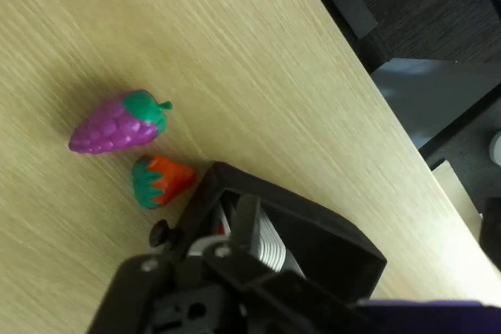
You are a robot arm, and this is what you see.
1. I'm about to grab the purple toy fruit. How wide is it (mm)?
37 millimetres.
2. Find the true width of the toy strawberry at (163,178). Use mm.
49 millimetres.
